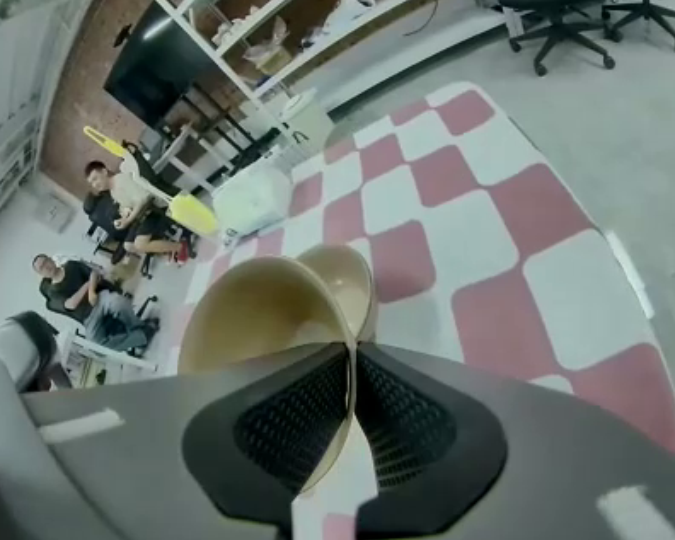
Depth comparison between the resting bowl and the spot at pixel (444, 336): which is farther? resting bowl
Locate the held bowl with one point. (256, 310)
